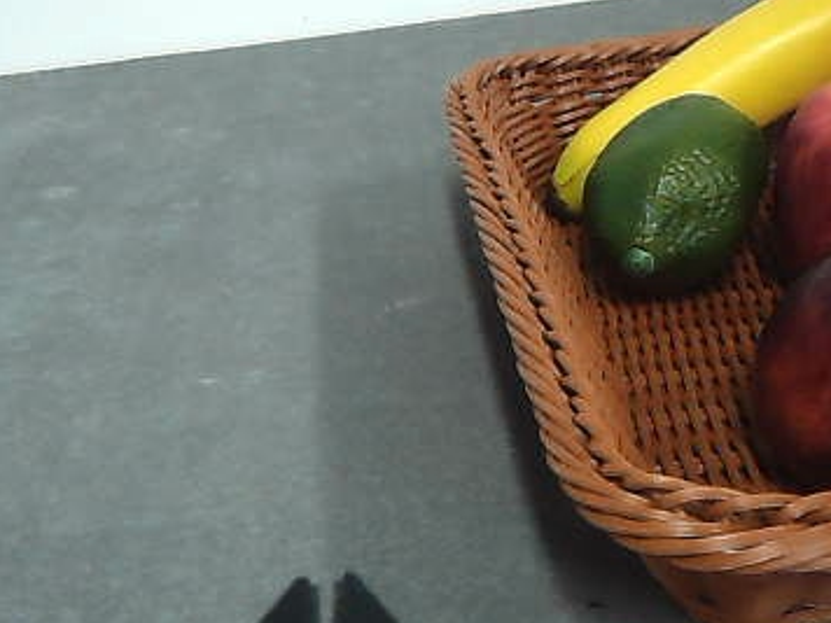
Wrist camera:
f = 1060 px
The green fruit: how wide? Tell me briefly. Roughly 5.3 cm.
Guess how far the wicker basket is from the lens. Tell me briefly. Close to 32.7 cm.
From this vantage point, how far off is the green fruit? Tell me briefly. The depth is 33.7 cm.
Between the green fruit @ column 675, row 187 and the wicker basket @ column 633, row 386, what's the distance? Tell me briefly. I'd say 6.6 cm.
